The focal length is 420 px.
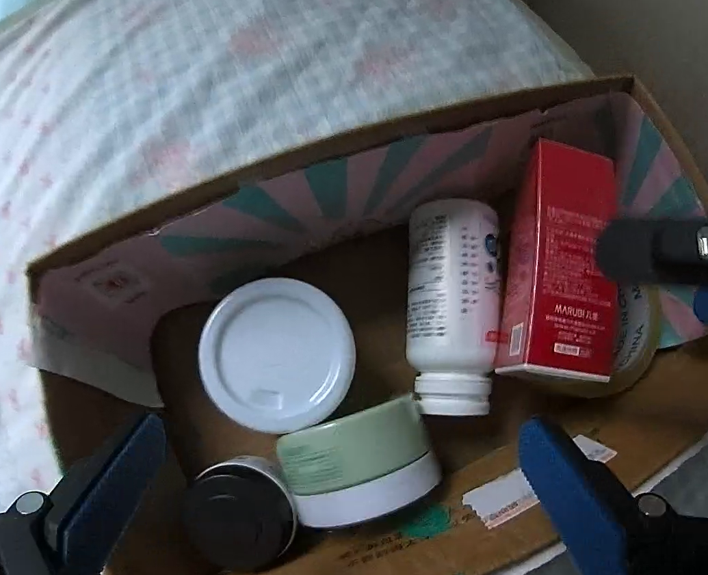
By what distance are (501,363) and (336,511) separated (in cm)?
9.5

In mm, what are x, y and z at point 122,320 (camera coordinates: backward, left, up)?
(-199, 122, -17)

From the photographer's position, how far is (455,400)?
18.9 cm

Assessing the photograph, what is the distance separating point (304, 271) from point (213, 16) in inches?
10.27

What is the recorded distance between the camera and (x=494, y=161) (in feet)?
0.645

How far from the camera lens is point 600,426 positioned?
17.1 centimetres

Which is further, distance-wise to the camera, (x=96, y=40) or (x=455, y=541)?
(x=96, y=40)

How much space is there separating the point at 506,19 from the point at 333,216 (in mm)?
264

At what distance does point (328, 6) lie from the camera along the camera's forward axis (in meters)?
0.305

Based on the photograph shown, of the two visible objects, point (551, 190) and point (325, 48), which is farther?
point (325, 48)

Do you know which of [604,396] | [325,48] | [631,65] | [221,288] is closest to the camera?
[604,396]

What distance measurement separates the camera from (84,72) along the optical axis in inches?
11.60

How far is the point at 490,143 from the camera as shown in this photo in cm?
18.1

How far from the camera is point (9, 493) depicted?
20.5 cm

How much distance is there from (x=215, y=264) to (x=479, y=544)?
0.563 feet

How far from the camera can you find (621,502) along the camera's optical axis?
66 mm

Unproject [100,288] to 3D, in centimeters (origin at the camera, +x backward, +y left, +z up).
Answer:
(-17.7, 12.2, 0.0)

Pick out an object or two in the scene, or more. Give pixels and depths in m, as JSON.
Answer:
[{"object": "red carton", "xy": [562, 266], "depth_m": 0.158}, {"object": "black jar", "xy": [240, 512], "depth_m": 0.166}, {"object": "white lid", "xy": [371, 495], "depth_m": 0.153}, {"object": "open cardboard box", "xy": [412, 568], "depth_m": 0.129}, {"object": "white bottle", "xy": [451, 301], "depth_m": 0.193}, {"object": "white-lidded tub", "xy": [277, 344], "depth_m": 0.180}]
